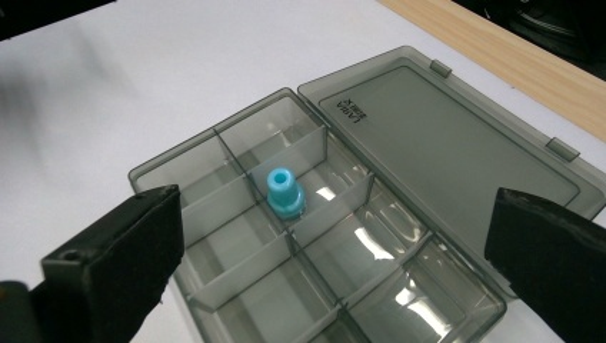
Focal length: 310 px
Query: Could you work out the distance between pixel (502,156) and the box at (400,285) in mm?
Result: 130 mm
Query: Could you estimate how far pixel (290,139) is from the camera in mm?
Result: 262 mm
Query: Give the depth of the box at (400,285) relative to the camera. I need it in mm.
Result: 194 mm
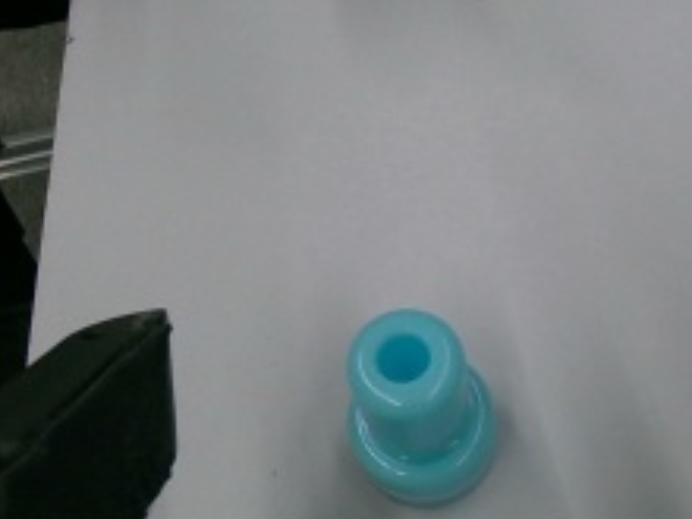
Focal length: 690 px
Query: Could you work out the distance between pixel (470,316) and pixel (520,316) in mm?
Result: 10 mm
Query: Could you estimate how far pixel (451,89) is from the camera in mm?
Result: 180 mm
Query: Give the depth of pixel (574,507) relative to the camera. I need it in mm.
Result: 117 mm
